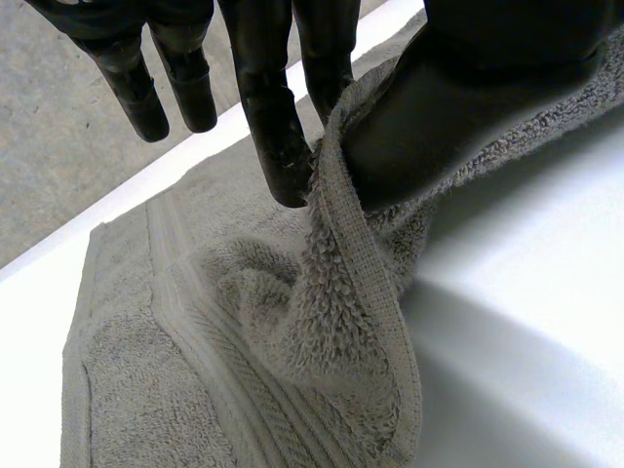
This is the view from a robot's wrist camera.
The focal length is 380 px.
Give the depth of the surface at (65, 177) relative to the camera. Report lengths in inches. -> 23.4 in.
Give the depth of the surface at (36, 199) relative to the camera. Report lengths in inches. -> 23.0 in.
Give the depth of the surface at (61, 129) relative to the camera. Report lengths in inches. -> 22.7 in.
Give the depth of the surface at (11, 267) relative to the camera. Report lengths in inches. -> 21.7 in.
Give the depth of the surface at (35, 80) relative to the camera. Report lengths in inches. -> 21.4 in.
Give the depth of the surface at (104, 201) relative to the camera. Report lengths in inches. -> 23.8 in.
